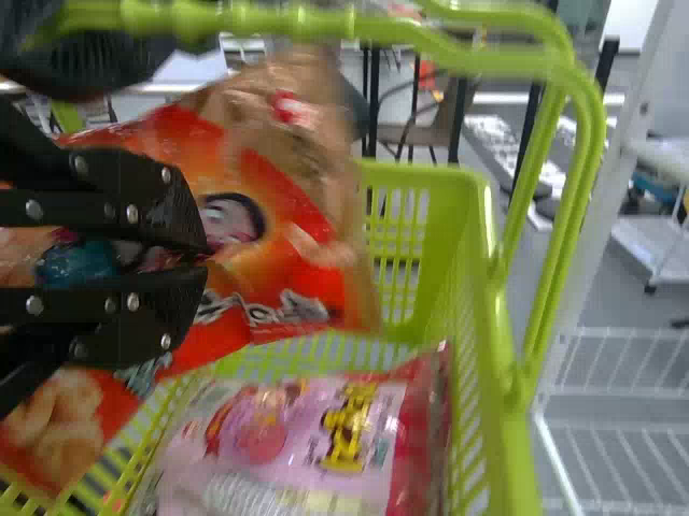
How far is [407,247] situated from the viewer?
1.359 ft

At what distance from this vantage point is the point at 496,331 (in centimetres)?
23.3

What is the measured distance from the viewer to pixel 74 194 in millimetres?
118

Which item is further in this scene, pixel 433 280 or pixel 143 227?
pixel 433 280

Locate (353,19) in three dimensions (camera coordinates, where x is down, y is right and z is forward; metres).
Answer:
(-0.088, 0.002, 0.156)

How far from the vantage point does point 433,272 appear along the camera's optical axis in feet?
1.372

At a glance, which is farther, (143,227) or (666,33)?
(666,33)

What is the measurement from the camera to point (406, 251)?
0.418 m

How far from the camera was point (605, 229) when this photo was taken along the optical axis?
12.54 inches

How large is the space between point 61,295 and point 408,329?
37.8 centimetres

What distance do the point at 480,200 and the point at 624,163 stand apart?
0.098 metres

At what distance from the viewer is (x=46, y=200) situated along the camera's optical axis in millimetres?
112

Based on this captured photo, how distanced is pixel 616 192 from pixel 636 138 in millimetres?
42

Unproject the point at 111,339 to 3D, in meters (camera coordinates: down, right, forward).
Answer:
(0.025, -0.071, 0.126)

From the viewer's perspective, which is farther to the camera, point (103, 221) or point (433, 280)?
point (433, 280)

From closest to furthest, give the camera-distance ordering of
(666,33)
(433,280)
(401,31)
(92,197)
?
(92,197)
(401,31)
(666,33)
(433,280)

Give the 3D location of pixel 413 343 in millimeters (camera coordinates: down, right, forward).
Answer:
(96, 70, 461)

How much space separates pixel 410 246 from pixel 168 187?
11.44 inches

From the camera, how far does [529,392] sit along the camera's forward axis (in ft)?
0.639

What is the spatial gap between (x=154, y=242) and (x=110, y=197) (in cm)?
3.2

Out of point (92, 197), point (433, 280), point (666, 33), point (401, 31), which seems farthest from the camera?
point (433, 280)

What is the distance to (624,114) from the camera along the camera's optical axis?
0.278 meters
